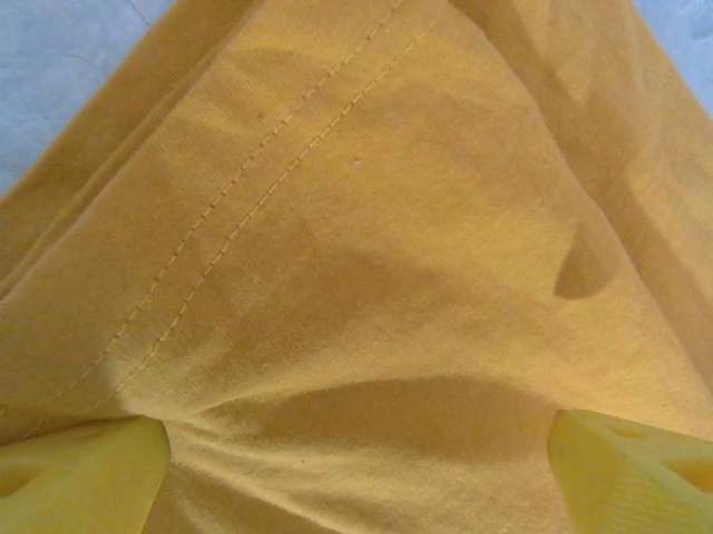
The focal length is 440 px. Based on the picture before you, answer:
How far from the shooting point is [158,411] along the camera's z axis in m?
0.093

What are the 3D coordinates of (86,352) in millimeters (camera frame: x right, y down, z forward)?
(-52, 16, 85)

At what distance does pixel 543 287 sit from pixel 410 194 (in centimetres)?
4.5

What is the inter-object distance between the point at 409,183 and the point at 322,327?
0.130 ft

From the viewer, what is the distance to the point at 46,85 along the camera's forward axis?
0.077 m

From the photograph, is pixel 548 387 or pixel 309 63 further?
pixel 548 387

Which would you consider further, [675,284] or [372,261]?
[675,284]

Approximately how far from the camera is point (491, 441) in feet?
0.392

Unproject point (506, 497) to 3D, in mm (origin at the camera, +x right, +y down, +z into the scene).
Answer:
(44, 64, 121)

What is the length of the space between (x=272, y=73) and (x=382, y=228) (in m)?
0.041

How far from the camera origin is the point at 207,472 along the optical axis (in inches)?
4.12

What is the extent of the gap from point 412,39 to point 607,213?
0.251ft

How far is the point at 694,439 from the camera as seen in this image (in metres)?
0.081

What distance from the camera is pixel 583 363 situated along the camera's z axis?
4.93 inches

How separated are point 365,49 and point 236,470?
0.103m

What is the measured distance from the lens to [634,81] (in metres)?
0.121

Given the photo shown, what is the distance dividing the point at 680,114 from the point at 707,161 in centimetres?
1.9

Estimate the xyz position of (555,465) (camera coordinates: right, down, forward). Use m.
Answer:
(0.046, 0.045, 0.098)

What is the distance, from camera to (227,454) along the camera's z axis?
0.339 feet

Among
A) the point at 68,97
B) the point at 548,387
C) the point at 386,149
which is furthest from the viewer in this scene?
the point at 548,387

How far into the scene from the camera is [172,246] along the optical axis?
8.9cm

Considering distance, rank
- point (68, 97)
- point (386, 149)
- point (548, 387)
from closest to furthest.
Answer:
point (68, 97), point (386, 149), point (548, 387)

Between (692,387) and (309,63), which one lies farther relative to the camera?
(692,387)
